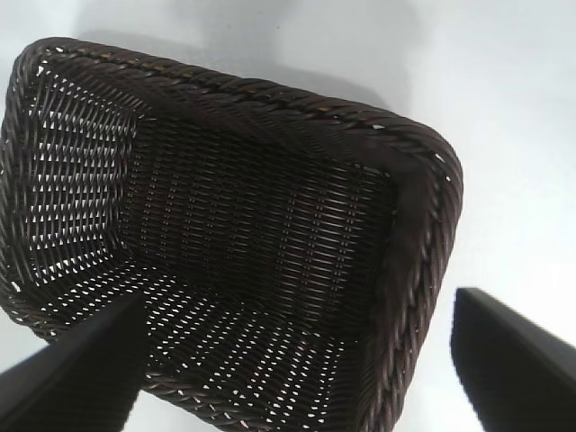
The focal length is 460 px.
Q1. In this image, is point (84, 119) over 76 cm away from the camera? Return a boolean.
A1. False

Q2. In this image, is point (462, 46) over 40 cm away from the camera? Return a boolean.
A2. False

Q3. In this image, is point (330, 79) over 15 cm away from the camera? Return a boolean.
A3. True

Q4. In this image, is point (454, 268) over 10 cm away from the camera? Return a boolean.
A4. True

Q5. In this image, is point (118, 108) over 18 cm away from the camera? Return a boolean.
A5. True

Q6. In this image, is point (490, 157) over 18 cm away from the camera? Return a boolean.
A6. True

